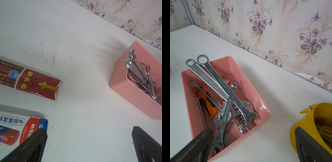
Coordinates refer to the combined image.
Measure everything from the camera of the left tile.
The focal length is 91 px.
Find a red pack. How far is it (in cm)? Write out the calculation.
Position in the image: (10, 75)
Edge pixels: (5, 85), (12, 63)
Apparent span = sqrt((12 - 5)^2 + (85 - 63)^2) = 23 px
Actual span ≈ 4.8 cm
Distance from the camera = focal length * actual span / apparent span = 91 * 4.8 / 23 = 19.0 cm
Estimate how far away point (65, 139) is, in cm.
20.2
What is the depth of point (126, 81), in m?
0.234
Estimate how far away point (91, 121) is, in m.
0.240
